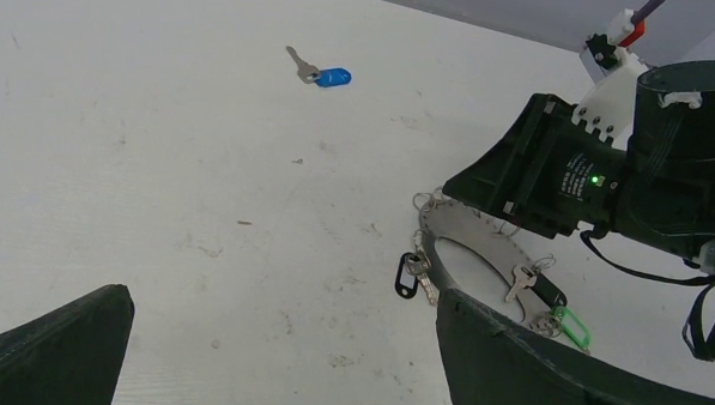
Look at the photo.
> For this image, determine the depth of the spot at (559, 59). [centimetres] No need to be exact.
83 cm.
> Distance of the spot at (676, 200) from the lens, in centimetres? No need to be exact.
33 cm.
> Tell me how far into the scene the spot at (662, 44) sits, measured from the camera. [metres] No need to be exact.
0.95 m.
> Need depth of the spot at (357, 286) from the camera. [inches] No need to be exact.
18 in.
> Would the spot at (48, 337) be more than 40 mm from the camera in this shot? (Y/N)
Y.
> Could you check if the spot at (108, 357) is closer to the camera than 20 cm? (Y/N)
Y.
